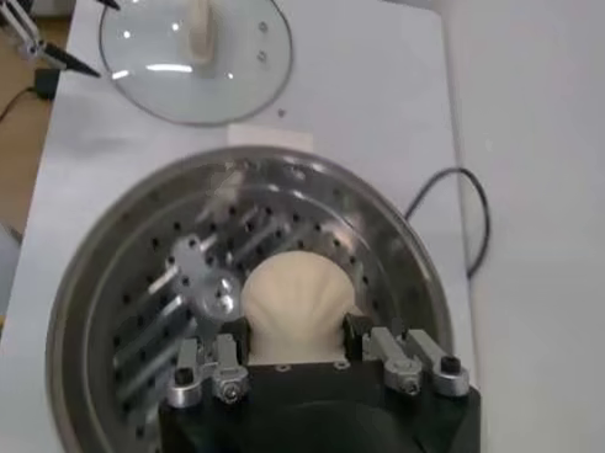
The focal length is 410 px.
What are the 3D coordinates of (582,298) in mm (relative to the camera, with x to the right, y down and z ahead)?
(273, 71, 411)

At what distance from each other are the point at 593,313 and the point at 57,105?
2.186ft

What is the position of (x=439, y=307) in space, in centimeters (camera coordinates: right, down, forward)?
(11.1, 6.6, 33.7)

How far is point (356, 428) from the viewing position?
12.7 centimetres

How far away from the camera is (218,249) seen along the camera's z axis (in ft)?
1.222

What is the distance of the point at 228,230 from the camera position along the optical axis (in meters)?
0.379

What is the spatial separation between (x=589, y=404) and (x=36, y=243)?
617 mm

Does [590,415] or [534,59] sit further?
[534,59]

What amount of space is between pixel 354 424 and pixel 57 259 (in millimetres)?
462

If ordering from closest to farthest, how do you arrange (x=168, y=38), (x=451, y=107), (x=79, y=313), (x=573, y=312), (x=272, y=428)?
(x=272, y=428)
(x=79, y=313)
(x=573, y=312)
(x=168, y=38)
(x=451, y=107)

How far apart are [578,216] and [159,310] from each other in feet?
1.357

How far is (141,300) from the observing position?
343 mm

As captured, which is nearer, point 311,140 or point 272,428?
point 272,428

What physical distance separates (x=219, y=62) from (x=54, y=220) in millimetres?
315

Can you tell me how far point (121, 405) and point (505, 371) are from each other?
0.440 m

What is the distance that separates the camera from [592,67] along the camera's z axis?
425 millimetres

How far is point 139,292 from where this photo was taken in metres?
0.343

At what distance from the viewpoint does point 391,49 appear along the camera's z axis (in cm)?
69.2

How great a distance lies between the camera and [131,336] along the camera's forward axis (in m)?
0.334

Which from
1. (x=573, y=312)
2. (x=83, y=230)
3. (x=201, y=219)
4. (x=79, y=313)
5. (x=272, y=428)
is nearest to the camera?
(x=272, y=428)

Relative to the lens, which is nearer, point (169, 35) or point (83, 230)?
point (83, 230)

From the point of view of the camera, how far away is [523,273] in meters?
0.485

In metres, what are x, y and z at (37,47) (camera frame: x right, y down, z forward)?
(-0.265, -0.179, 0.389)
